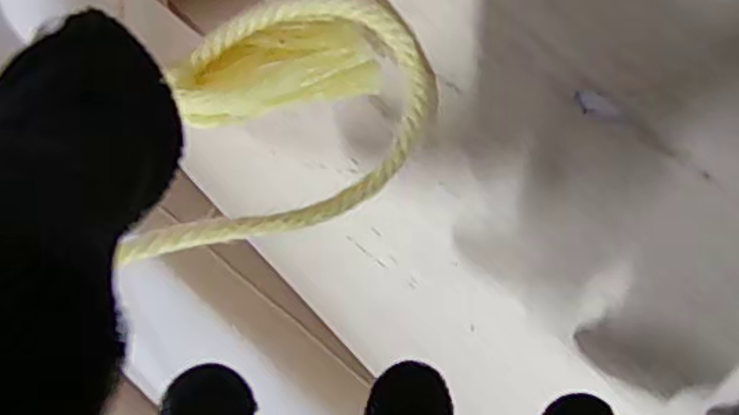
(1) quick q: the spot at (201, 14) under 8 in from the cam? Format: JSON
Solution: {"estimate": false}
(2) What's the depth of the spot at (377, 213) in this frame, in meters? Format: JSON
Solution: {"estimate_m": 0.247}
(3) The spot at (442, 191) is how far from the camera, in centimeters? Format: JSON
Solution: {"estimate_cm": 19.0}
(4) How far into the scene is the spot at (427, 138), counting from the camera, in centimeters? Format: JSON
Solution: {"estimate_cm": 17.6}
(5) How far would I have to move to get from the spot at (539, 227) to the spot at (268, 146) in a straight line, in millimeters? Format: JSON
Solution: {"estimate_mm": 164}
